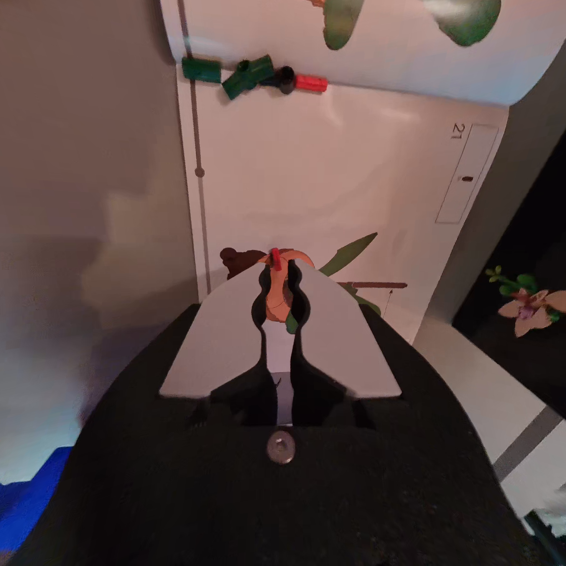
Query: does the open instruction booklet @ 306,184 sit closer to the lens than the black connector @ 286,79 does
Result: no
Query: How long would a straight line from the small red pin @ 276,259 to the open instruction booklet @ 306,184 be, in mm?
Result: 48
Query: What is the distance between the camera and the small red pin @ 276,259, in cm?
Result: 15.3
